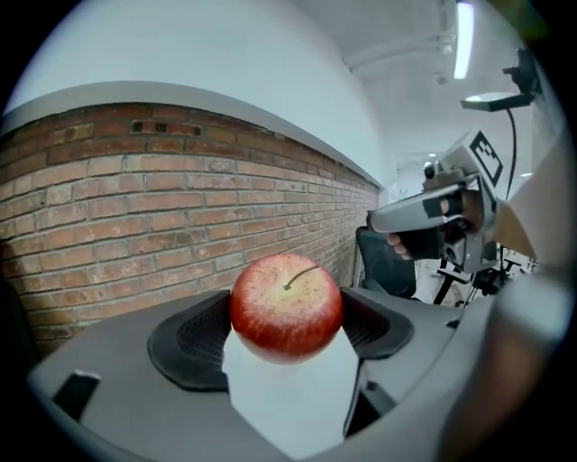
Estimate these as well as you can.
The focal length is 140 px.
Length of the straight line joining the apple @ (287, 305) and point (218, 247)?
44.8 centimeters
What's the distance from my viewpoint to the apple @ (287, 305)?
6.0 centimeters
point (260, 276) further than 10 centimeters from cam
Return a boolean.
false
